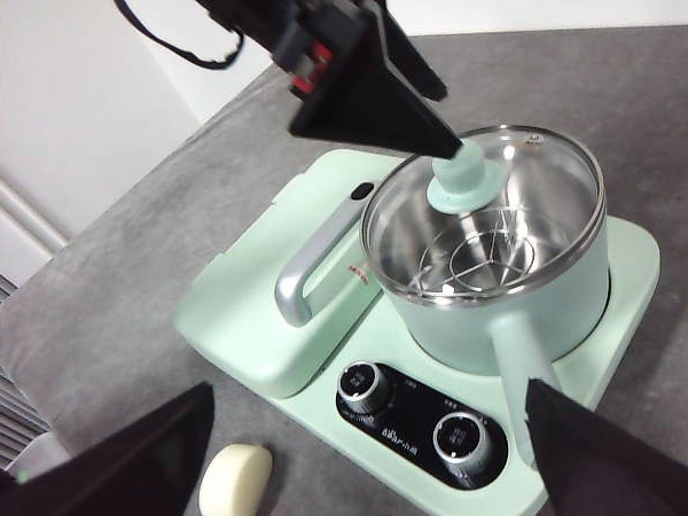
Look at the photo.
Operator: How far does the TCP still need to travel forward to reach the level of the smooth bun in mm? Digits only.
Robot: 206
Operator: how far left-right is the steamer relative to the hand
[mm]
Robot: 72 to the right
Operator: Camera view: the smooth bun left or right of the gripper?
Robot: left
